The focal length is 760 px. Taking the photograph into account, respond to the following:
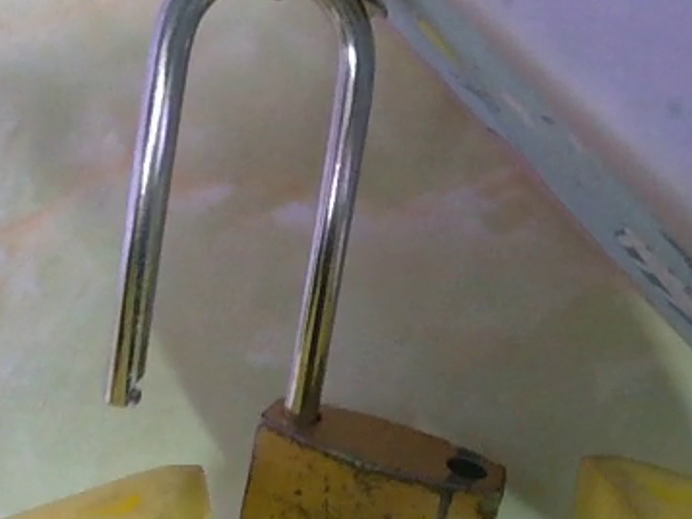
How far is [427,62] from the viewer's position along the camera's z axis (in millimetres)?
115

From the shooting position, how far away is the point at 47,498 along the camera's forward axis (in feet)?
0.417

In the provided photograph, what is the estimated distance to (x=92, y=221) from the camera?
13.7 cm

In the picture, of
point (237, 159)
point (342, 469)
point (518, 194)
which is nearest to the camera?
point (342, 469)

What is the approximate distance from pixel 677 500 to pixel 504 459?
0.026 metres

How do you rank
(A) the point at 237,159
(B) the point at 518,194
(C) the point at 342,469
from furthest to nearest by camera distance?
(A) the point at 237,159, (B) the point at 518,194, (C) the point at 342,469

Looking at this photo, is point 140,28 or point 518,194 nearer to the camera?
point 518,194

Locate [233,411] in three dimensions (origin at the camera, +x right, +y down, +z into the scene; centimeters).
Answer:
(-1.7, 2.3, 11.7)

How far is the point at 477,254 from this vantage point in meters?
0.108

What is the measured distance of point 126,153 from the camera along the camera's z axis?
137mm

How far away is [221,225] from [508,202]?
47mm

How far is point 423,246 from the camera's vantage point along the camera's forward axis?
0.365 ft

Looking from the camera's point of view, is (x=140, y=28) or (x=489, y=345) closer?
(x=489, y=345)

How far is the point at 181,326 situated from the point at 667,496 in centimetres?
7.7

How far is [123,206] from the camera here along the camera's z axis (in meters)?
0.134

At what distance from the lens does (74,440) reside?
12.8 centimetres

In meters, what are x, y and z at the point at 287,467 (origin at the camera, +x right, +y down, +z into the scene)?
(-0.007, 0.024, 0.090)

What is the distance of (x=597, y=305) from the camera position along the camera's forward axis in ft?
0.328

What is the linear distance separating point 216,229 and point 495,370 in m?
0.052

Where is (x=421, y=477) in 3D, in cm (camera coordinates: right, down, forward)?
(0.8, 2.4, 8.6)

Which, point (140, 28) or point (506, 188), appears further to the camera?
point (140, 28)
